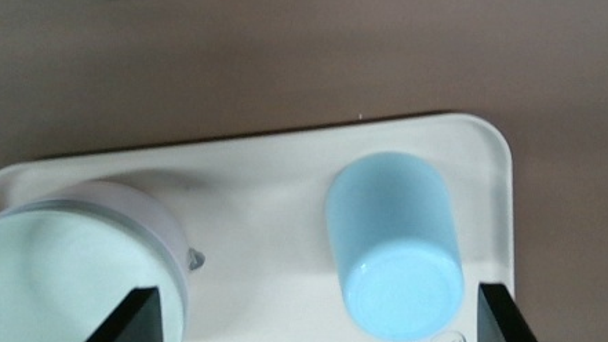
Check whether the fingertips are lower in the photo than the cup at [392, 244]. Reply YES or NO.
YES
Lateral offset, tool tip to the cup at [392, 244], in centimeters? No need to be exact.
3 centimeters to the right
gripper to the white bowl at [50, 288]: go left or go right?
Left
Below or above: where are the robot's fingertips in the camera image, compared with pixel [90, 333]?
Above
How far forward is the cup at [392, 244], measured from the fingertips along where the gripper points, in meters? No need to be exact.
About 0.08 meters
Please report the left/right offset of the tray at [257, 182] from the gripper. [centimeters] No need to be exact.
5 centimeters to the left
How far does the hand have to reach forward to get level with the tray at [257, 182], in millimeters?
About 157 millimeters
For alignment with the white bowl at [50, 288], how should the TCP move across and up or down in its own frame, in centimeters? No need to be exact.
17 centimeters to the left, 6 centimeters down
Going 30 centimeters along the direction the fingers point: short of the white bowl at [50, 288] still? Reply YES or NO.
NO
